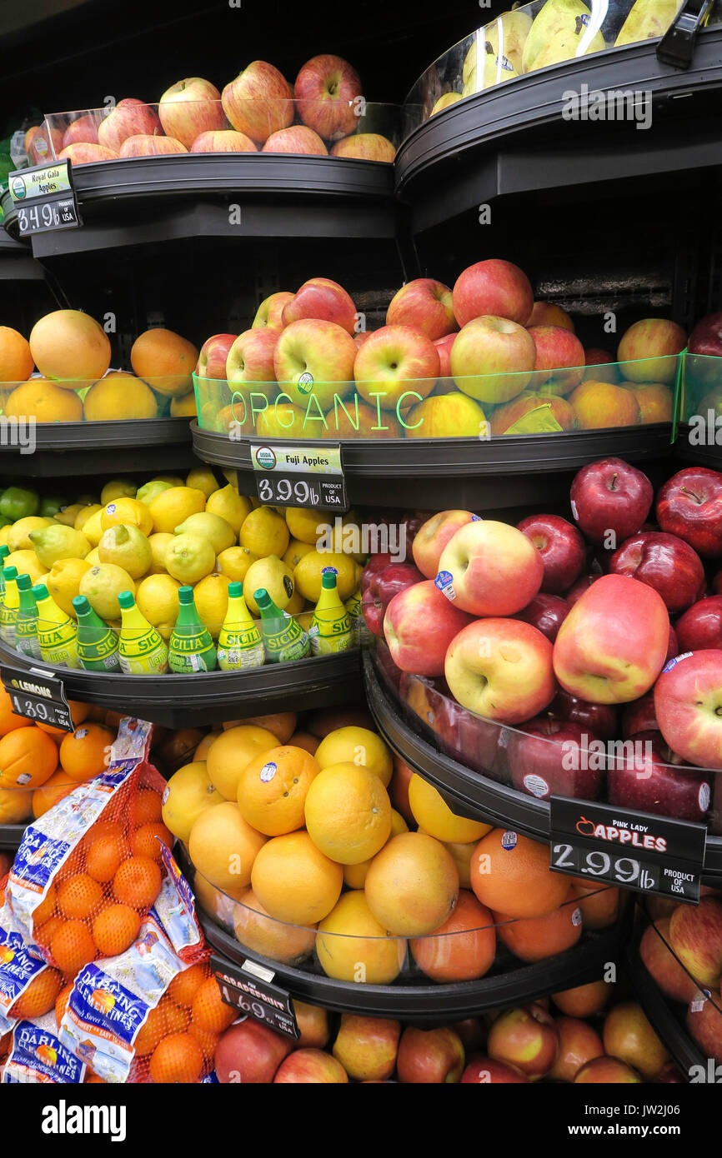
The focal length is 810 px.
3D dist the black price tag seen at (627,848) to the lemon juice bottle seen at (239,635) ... 447 mm
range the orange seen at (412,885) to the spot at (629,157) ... 619 mm
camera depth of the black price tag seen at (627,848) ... 531 mm
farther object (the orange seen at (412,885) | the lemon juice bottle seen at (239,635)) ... The lemon juice bottle
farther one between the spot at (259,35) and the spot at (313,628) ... The spot at (259,35)
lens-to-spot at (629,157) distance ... 618 mm
